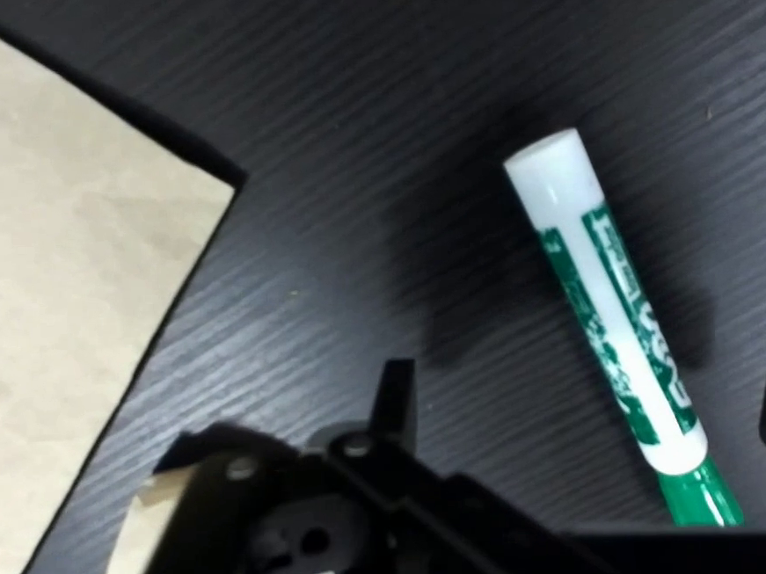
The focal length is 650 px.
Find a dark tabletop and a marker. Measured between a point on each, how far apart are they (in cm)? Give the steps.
Dark tabletop: at (321, 327), depth: about 17.2 cm
Marker: at (619, 322), depth: about 15.4 cm
Gap in the image plane: about 7.5 cm
Depth gap = 17.2 - 15.4 = 1.8 cm
Distance = sqrt(gap in the image plane^2 + depth gap^2) = sqrt(7.5^2 + 1.8^2) = 7.7 cm
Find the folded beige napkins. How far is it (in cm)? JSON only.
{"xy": [32, 301], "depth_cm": 16.6}
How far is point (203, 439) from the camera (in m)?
0.181
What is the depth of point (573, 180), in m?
0.146
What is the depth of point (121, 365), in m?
0.172
